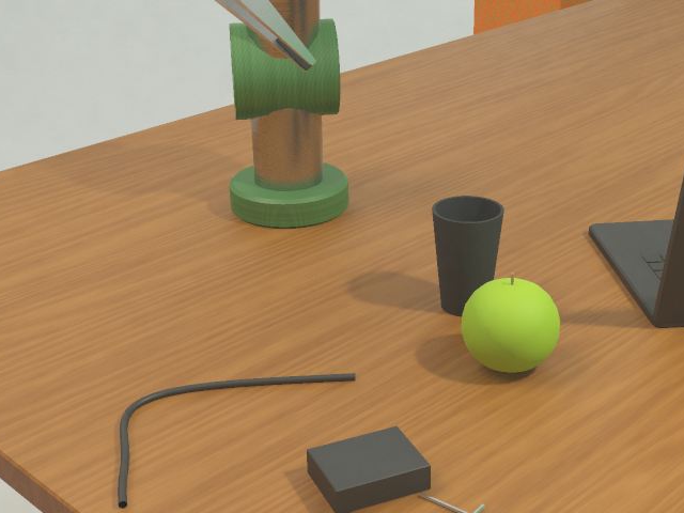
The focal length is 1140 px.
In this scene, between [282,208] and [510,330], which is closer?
[510,330]

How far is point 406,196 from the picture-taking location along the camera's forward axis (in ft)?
4.422

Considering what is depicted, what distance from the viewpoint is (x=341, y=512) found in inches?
31.60

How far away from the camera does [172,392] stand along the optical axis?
95.0 cm

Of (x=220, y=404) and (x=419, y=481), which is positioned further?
(x=220, y=404)

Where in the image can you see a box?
(368, 469)

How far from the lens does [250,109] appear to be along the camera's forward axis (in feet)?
4.033

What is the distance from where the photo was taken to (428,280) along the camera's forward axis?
1141 millimetres

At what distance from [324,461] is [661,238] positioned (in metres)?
0.531

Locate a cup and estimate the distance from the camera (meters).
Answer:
(465, 247), 1.031 meters

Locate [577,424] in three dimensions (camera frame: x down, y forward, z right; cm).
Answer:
(13.3, 90.0, 18.7)

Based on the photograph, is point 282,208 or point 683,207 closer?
point 683,207

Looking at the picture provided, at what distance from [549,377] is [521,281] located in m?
0.086

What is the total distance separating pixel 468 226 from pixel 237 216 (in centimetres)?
35.7

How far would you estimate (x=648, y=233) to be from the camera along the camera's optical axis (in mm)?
1205

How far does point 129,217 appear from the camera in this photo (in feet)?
4.286

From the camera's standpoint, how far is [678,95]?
1687mm

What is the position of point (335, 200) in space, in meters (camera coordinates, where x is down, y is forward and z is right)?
(-0.063, 1.276, -0.008)

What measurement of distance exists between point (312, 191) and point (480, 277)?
0.289 m
